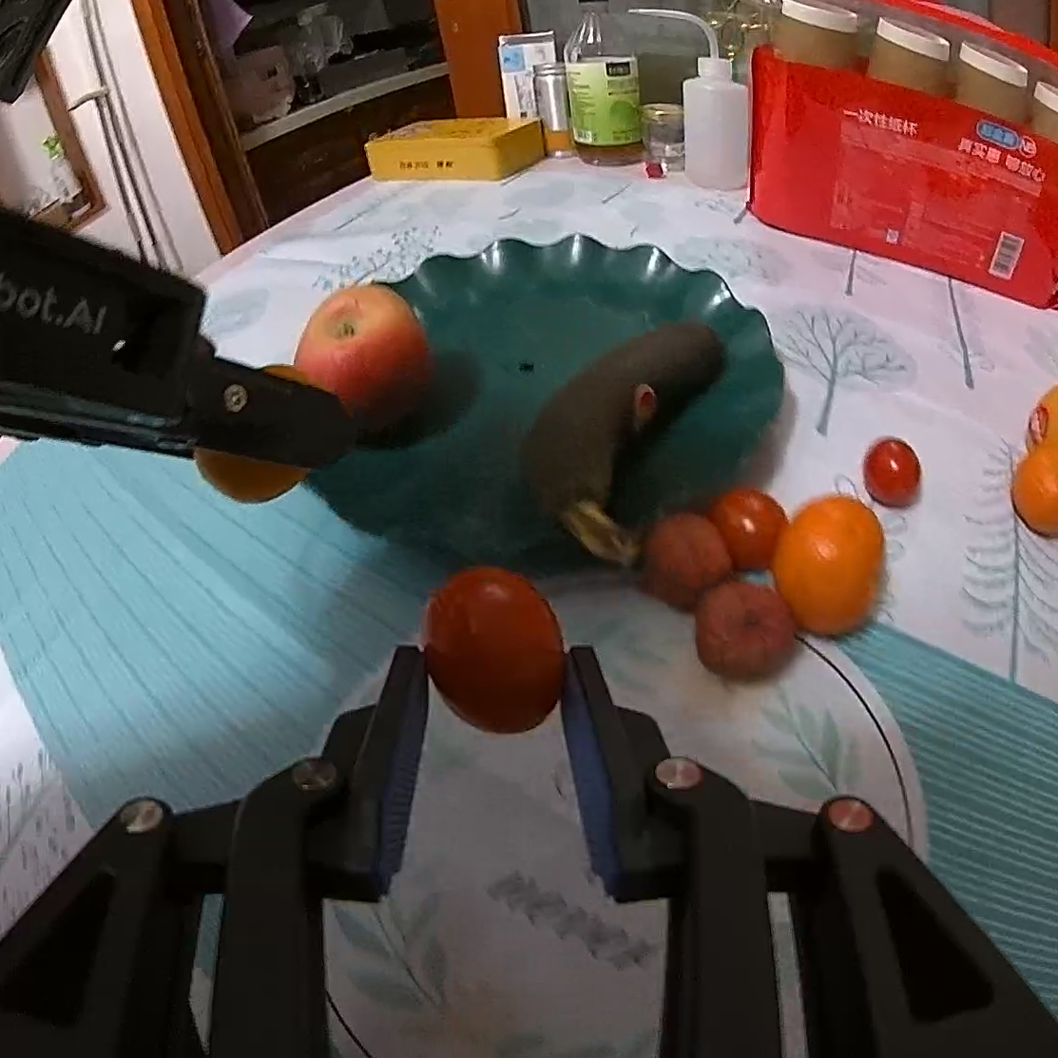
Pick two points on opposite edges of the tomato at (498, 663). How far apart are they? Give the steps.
Actual span ≈ 3.7 cm
Endpoints: (463, 571), (525, 732)
Apparent span = sqrt((525 - 463)^2 + (732 - 571)^2) = 173 px
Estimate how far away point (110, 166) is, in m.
1.05
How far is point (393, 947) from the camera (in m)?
0.14
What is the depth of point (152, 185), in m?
1.13
